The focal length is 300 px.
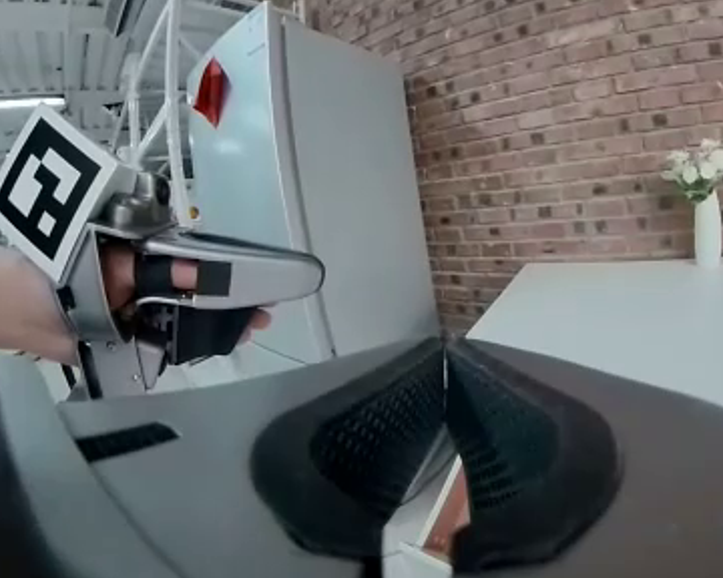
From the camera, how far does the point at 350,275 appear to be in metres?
0.793

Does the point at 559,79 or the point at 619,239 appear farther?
the point at 619,239

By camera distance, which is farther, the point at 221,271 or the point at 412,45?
the point at 412,45

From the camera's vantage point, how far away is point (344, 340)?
790 mm

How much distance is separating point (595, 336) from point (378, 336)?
563 mm

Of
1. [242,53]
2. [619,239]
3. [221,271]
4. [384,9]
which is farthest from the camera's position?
[384,9]

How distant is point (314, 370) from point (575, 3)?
1.033m

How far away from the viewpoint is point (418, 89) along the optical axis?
906mm

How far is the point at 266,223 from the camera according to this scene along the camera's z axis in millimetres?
686

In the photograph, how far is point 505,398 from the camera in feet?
0.239

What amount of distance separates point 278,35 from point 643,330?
37.53 inches

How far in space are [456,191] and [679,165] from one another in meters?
0.683

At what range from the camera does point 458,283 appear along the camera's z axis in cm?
110.1

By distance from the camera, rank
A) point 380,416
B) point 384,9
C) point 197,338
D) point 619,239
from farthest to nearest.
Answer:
point 384,9 > point 619,239 > point 197,338 > point 380,416

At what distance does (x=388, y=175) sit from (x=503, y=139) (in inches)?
14.86

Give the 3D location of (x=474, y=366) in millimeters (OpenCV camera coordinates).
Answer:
(32, 24, 88)

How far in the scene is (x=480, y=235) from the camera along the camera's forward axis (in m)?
0.962

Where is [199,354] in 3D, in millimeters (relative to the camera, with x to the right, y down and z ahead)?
(-115, 49, 225)

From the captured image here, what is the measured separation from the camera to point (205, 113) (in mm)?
728

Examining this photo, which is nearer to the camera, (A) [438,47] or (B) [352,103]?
(B) [352,103]

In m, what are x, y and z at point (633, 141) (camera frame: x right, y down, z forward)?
(0.701, -0.352, 0.521)

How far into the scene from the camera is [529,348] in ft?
1.666

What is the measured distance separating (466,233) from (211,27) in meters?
1.332
